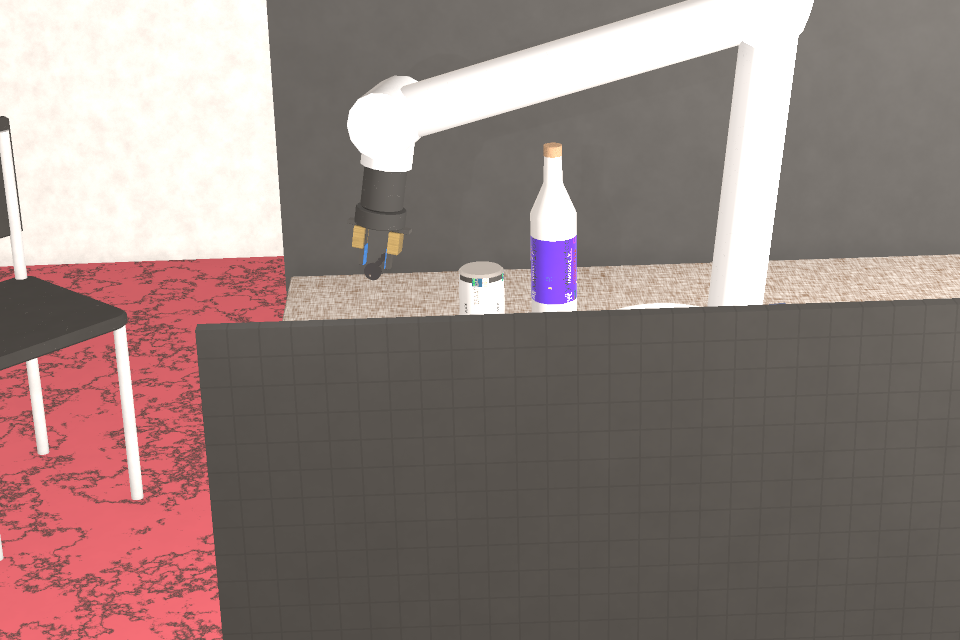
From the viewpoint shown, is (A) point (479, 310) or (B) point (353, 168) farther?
(B) point (353, 168)

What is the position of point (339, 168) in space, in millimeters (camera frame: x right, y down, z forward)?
(-248, -268, 3069)

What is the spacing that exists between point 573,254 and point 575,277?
0.043 meters

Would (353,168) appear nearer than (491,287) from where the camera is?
No

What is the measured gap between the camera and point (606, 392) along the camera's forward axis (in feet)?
6.615

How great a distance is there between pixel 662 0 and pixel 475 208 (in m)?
0.490

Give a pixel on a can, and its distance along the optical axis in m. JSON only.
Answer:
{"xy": [481, 288], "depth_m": 2.803}

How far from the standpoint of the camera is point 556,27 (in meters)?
2.991

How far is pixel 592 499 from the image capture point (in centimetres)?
206.6

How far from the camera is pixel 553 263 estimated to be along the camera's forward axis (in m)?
2.837

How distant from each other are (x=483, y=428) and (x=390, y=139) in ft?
1.871

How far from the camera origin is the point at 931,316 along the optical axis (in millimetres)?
1995

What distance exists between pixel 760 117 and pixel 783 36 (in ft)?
0.381

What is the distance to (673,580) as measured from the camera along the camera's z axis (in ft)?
6.921

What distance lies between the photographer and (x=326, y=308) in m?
2.985

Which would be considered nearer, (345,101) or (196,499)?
(345,101)

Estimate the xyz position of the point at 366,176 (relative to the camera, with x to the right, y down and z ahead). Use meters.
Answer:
(-0.163, -0.206, 2.487)

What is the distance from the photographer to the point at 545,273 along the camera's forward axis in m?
2.847
